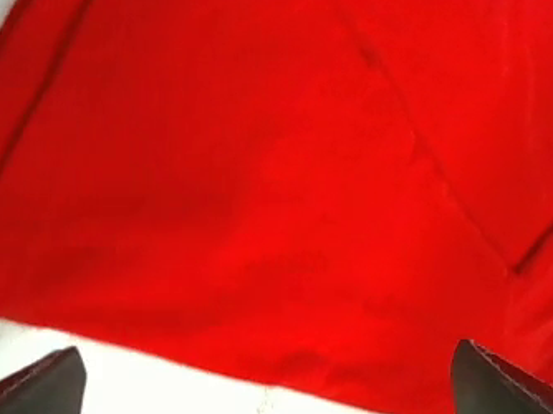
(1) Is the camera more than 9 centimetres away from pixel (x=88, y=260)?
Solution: Yes
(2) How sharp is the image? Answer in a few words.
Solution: Soft and a little blurry
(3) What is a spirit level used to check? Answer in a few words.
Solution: Whether a surface is level or plumb
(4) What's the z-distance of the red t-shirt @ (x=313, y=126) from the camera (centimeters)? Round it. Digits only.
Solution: 26
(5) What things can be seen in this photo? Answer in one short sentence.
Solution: There is a large red cloth on a white surface, with two dark gripper tips at the bottom corners.
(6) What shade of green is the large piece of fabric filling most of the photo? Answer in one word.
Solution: Red
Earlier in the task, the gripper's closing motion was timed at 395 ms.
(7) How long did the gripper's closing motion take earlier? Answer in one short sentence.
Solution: The gripper's closing motion took 395 ms.
